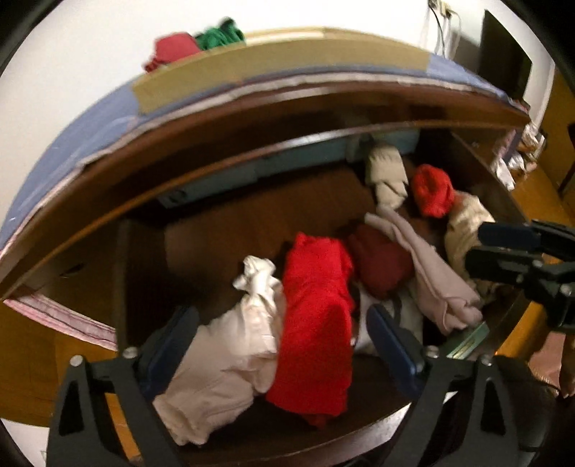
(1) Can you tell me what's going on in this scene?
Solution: A dark brown piece of furniture stands with its drawer open, and crumpled cloth items in red, cream and greyish mauve lie loosely inside. On top there is a tan, flat-sided object with red and green bundles on it. Black gripper parts reach in from the bottom and right edges.
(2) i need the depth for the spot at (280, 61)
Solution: Maybe 12.8 centimeters.
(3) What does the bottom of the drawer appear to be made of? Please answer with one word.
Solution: Wood
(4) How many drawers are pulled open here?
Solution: Just one
